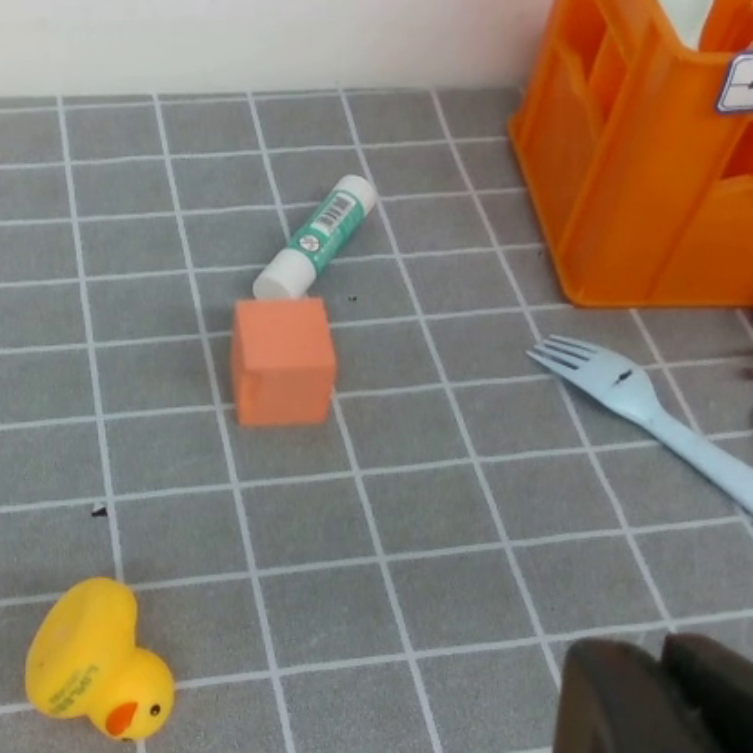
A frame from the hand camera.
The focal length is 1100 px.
Query: Hey, how wide's the yellow duck?
a: 4 in b: 7 in c: 3 in d: 2 in
Result: d: 2 in
Query: distance camera the yellow duck
a: 13 in b: 5 in c: 3 in d: 8 in
Result: a: 13 in
